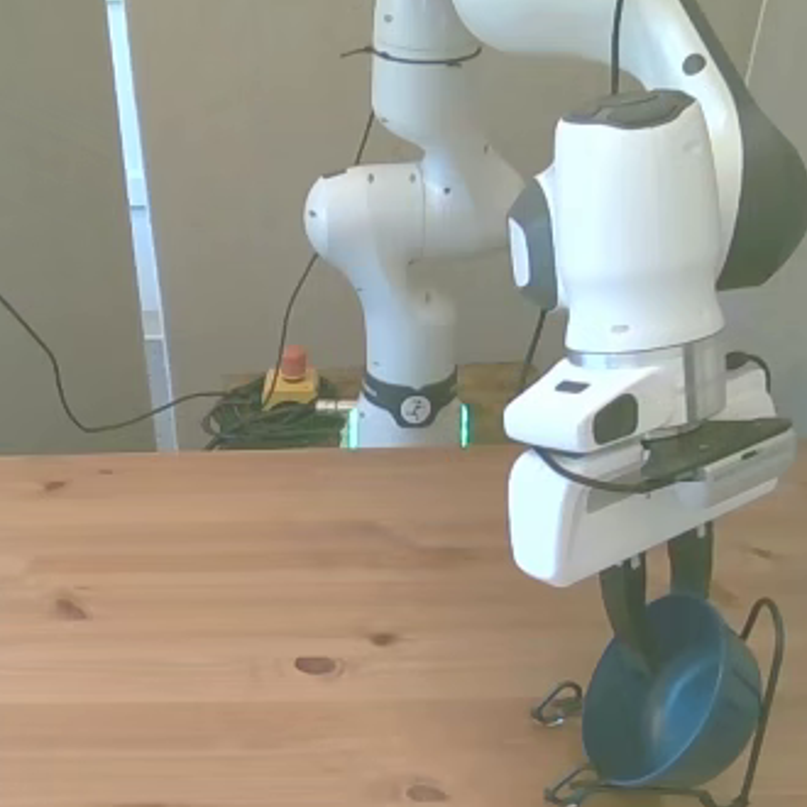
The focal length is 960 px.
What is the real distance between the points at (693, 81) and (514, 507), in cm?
31.1
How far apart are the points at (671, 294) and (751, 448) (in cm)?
14.3
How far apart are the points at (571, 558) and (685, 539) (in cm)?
10.7
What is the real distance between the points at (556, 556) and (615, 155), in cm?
21.5
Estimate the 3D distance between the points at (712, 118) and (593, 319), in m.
0.187
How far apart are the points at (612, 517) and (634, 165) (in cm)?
19.2
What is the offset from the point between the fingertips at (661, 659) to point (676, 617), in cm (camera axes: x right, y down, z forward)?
1.1, -2.7, 0.3
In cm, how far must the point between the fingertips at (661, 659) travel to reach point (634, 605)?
6.4
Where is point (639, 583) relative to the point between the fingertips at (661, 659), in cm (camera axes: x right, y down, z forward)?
-3.0, -5.3, -4.1
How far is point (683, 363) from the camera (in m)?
0.525
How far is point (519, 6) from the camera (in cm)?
66.7
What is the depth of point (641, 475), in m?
0.567
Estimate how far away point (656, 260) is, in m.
0.507
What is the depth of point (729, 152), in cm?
58.0
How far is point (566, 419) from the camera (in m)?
0.522
